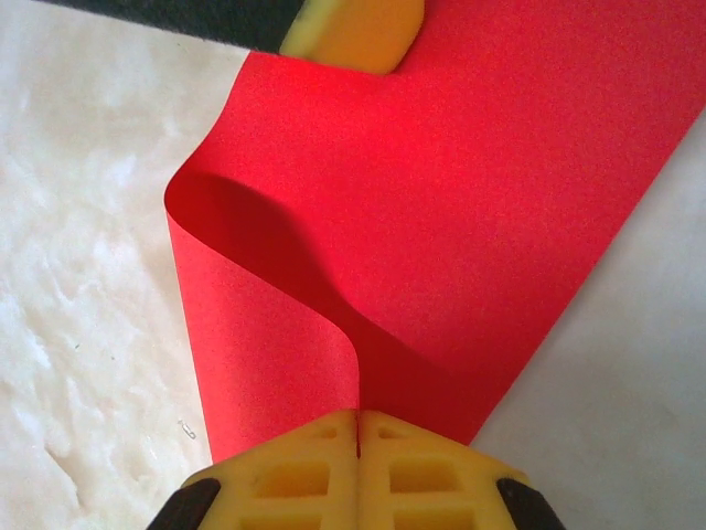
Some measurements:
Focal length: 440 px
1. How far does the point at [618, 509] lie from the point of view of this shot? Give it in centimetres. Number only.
8.4
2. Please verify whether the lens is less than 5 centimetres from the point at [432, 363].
No
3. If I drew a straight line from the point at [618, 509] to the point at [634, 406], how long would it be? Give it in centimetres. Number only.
2.1
